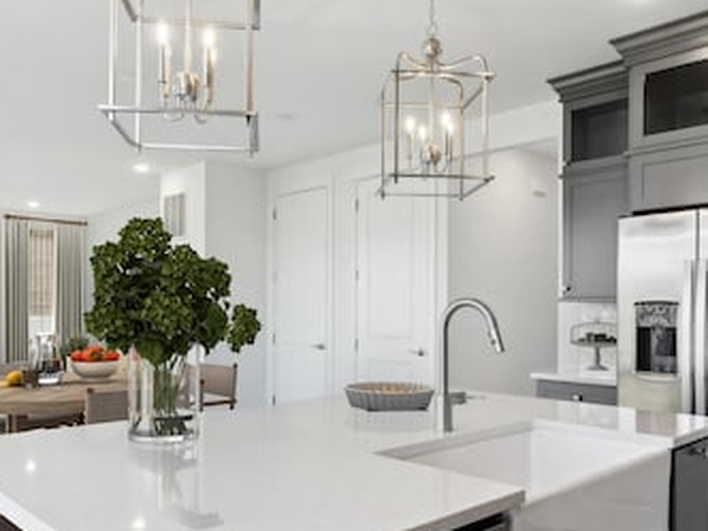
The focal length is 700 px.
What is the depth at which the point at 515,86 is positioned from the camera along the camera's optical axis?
4.30m

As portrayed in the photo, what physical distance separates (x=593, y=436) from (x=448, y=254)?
3.00m

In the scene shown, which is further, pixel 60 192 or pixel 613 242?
pixel 60 192

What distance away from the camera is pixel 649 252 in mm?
3347

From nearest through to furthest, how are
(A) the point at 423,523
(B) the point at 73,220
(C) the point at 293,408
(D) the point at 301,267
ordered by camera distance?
1. (A) the point at 423,523
2. (C) the point at 293,408
3. (D) the point at 301,267
4. (B) the point at 73,220

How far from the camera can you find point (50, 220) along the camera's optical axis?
9.75m

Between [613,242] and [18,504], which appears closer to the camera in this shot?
[18,504]

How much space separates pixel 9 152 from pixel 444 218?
3715mm

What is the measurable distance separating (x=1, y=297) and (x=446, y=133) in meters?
8.51

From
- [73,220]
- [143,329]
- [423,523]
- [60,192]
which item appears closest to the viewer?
[423,523]

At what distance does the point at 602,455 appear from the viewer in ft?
6.59

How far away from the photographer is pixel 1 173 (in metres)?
6.79

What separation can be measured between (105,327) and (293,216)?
4810 millimetres

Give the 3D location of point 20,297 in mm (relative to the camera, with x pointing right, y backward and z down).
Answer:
(-4586, -9350, 445)

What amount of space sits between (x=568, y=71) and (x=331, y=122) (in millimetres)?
1687

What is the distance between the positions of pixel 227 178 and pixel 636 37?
3836 millimetres

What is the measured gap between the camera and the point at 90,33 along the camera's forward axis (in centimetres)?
345

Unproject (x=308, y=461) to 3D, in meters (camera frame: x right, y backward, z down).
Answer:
(-0.10, -1.49, 0.43)

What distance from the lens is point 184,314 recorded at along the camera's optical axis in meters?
1.51

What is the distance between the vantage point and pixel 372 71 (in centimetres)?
405

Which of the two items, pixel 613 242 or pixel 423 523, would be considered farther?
pixel 613 242

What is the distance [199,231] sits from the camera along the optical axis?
6276 mm

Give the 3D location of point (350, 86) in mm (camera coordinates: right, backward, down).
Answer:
(-28, -4294, -1071)
